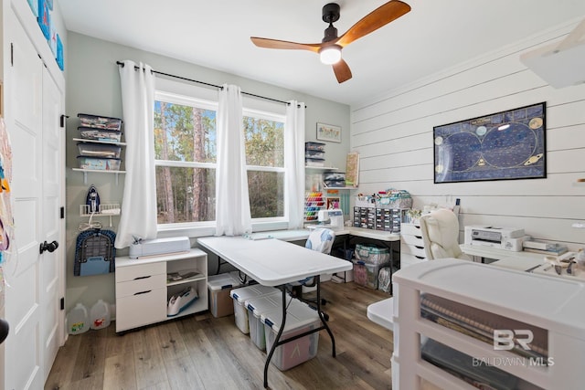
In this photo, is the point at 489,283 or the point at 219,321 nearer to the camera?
the point at 489,283

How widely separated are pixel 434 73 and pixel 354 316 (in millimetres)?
3021

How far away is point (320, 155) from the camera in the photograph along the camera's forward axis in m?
3.92

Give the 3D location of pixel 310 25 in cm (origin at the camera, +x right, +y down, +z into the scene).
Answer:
(16, -150, 230)

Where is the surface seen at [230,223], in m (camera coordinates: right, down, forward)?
(-0.74, 0.34, 3.10)

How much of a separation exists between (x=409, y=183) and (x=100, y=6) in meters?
3.71

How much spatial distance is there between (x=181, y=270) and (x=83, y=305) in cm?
87

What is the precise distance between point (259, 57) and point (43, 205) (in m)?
2.35

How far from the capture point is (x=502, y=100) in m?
2.66

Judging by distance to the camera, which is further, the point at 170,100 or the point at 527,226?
the point at 170,100

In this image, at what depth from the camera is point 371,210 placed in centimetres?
369

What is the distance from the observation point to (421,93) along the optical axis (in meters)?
3.37

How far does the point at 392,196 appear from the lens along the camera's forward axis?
135 inches

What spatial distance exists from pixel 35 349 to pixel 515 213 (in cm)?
390

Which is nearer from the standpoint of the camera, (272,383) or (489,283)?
(489,283)

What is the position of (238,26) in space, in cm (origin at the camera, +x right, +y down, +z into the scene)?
(-49, -152, 235)

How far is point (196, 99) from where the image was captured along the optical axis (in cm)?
304

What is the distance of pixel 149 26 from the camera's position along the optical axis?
92.4 inches

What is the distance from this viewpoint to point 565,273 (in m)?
1.42

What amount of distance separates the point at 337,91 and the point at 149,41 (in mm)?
2429

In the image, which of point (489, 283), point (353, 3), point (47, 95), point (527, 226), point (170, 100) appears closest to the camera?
point (489, 283)

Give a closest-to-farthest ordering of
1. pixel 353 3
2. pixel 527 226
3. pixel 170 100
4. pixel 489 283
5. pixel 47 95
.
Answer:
pixel 489 283
pixel 47 95
pixel 353 3
pixel 527 226
pixel 170 100

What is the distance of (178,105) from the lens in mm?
3043
